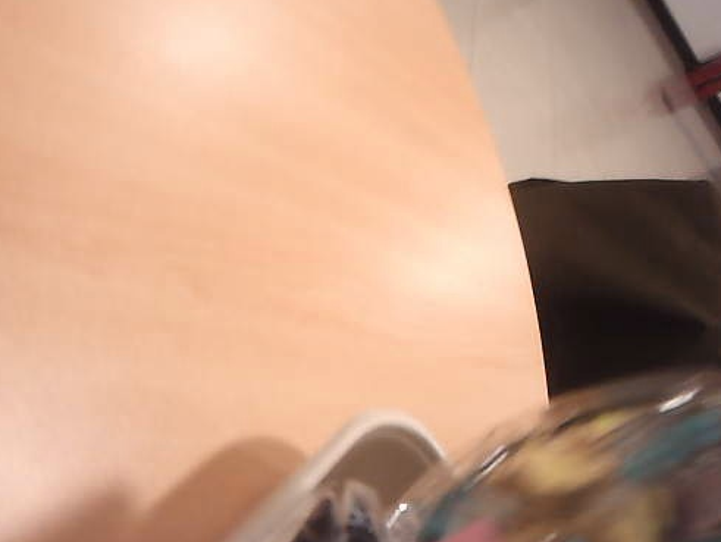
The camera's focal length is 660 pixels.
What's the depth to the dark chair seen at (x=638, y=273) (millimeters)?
644
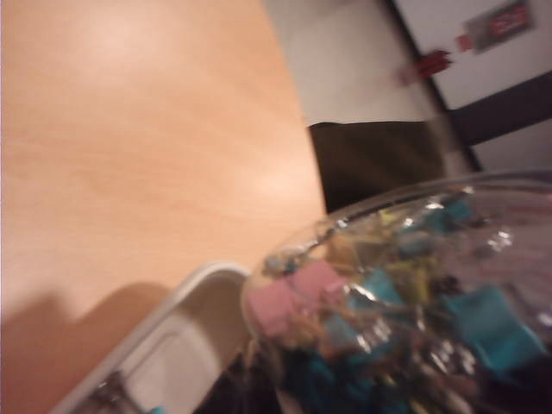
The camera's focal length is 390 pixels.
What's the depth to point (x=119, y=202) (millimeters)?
231
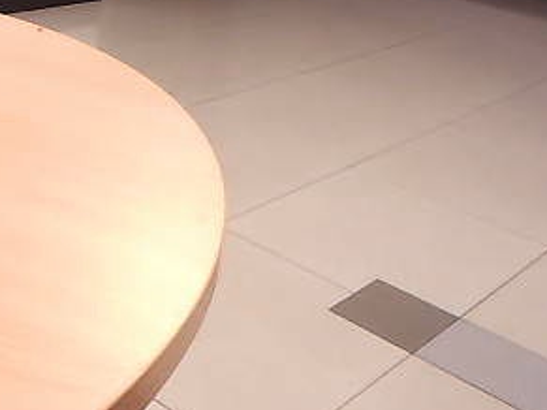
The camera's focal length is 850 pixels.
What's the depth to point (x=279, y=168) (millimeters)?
2354
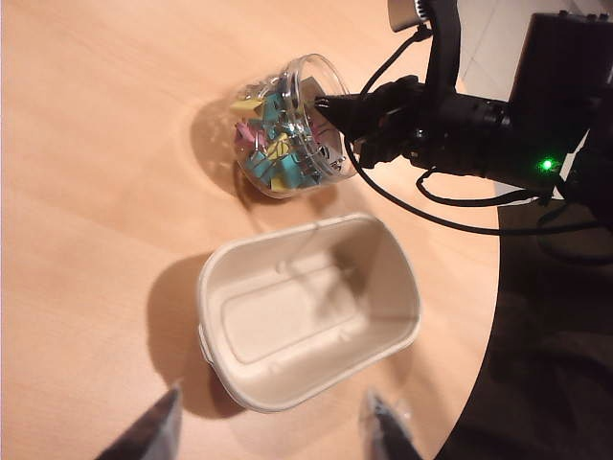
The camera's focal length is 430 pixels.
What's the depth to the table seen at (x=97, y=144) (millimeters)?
316
